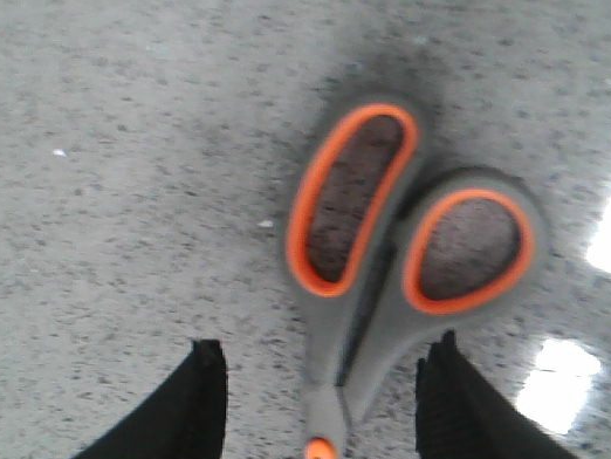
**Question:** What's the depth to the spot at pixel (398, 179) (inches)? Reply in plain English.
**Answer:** Looking through the camera, the spot at pixel (398, 179) is about 6.8 inches away.

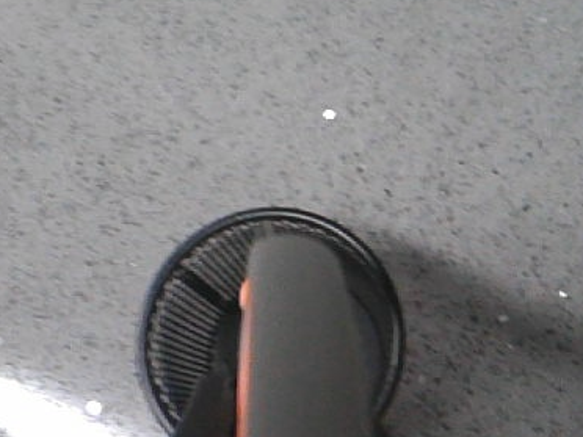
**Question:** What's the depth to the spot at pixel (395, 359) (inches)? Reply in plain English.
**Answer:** Looking through the camera, the spot at pixel (395, 359) is about 9.8 inches away.

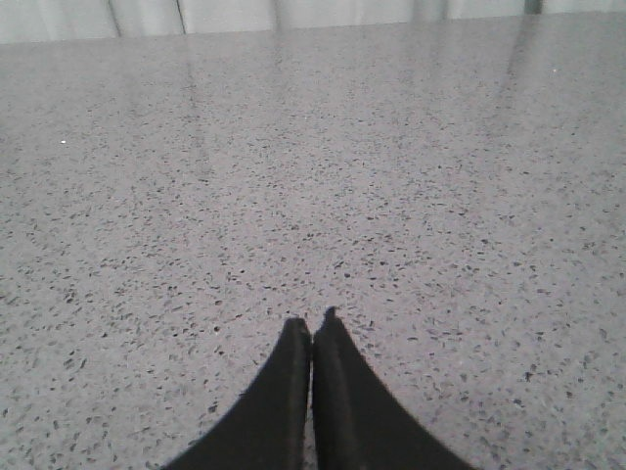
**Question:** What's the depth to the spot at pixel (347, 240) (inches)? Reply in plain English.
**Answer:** Looking through the camera, the spot at pixel (347, 240) is about 8.7 inches away.

